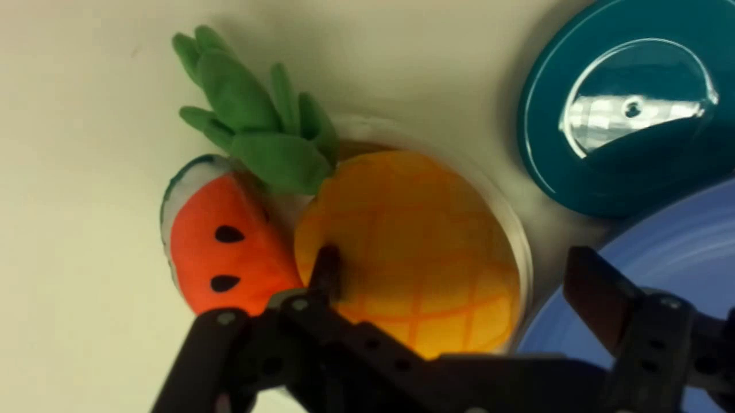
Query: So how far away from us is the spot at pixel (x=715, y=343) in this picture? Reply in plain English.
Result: The camera is 11.0 cm from the spot at pixel (x=715, y=343).
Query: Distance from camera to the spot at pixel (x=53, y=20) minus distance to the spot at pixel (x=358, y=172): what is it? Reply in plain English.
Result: Depth difference is 3.4 cm.
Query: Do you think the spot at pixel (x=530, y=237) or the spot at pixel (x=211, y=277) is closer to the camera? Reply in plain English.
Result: I'd say the spot at pixel (x=211, y=277).
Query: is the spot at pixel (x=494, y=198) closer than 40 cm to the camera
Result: Yes
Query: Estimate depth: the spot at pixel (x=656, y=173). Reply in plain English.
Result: I'd say 18.7 cm.
